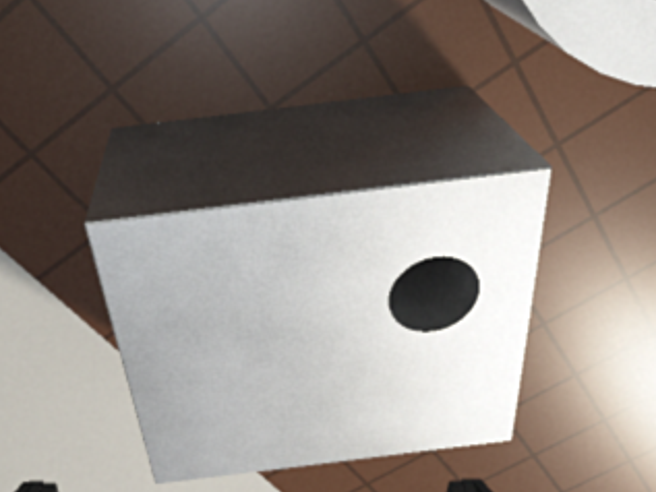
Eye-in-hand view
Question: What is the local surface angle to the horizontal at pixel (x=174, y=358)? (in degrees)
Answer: 0 degrees.

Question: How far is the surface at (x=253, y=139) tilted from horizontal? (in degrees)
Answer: 90 degrees.

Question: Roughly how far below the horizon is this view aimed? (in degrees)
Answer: 58 degrees.

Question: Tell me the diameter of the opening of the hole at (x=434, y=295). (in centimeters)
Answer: 2.3 centimeters.

